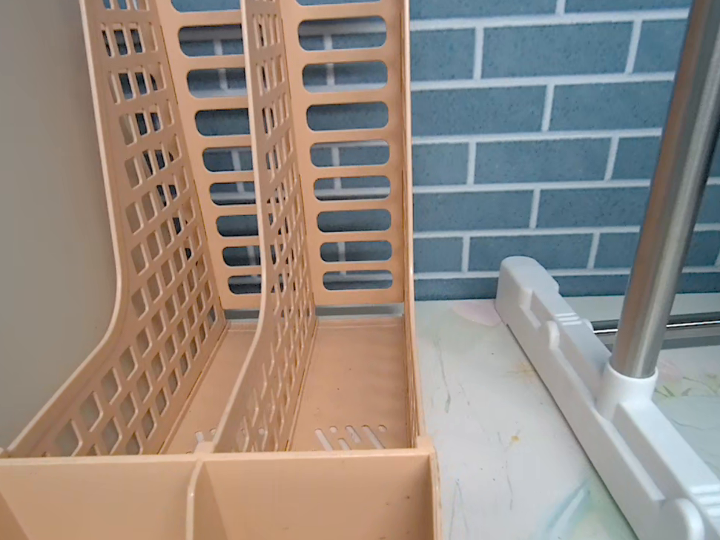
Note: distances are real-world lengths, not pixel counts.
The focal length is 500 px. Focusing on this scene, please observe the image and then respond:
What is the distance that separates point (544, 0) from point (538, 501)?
337 mm

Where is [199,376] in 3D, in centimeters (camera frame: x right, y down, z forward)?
(-11.7, 7.5, 36.4)

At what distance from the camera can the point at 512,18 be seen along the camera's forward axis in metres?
0.400

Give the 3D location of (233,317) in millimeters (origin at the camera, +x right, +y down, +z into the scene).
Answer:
(-112, 43, 446)

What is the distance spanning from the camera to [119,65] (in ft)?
0.913

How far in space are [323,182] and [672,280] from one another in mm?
277

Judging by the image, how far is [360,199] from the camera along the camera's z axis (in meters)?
0.440

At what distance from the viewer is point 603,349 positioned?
1.013ft

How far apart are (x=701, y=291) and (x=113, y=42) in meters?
0.539

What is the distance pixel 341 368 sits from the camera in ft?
1.248

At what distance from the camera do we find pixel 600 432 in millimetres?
273

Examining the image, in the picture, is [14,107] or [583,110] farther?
[583,110]

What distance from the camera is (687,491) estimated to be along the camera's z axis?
0.211 m

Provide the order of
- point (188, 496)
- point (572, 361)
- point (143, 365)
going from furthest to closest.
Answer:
point (572, 361)
point (143, 365)
point (188, 496)

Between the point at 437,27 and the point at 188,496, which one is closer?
the point at 188,496

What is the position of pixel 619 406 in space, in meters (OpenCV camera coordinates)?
(0.144, 0.072, 0.264)

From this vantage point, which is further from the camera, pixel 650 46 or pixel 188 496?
pixel 650 46

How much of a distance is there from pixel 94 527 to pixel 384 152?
1.073 feet

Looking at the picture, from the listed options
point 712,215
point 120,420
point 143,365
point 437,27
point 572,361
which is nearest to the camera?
point 120,420

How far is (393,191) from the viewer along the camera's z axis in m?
0.391

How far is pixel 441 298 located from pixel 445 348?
0.309ft

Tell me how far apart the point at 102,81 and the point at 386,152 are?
0.738ft

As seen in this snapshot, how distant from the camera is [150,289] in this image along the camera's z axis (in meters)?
0.305
